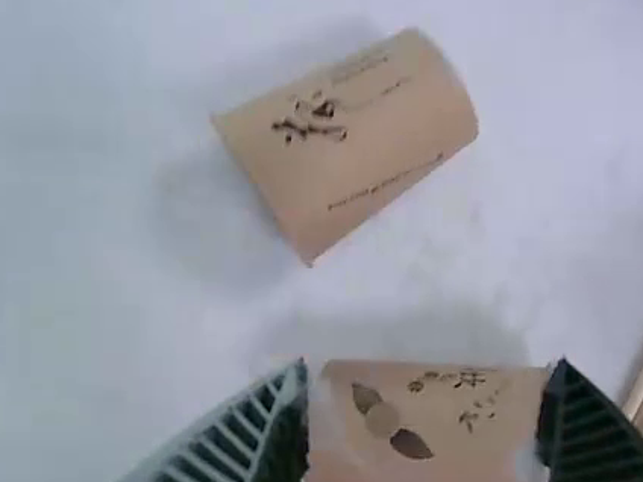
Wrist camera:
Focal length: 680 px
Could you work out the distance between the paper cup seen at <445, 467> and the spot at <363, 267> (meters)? 0.105 meters
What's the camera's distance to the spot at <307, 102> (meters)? 0.241 meters
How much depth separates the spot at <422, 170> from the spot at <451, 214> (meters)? 0.040 meters
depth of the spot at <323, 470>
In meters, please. 0.244 meters
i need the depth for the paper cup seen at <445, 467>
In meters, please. 0.212 meters
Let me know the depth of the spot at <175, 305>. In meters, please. 0.308 meters
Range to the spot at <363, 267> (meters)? 0.296 meters
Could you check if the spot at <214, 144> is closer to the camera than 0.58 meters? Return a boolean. true
